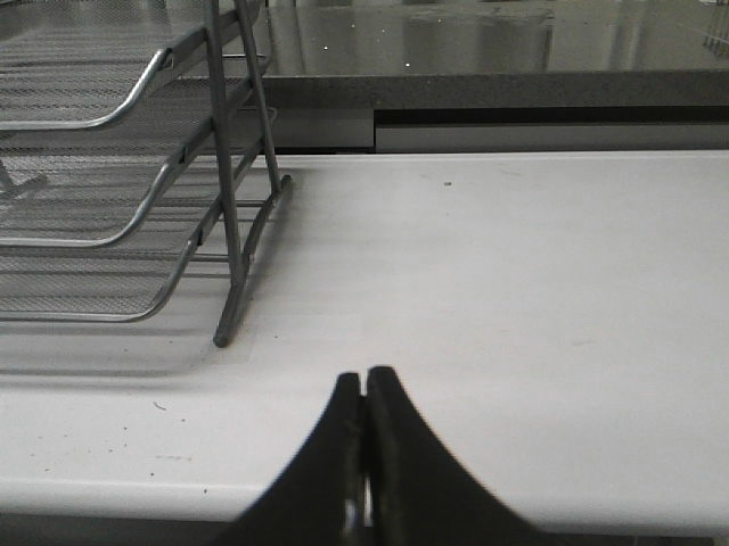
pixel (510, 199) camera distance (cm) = 57
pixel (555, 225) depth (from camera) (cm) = 52
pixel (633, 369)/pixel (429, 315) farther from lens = pixel (429, 315)
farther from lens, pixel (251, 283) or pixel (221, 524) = pixel (251, 283)
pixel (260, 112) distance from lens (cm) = 50
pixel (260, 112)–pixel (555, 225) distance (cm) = 29
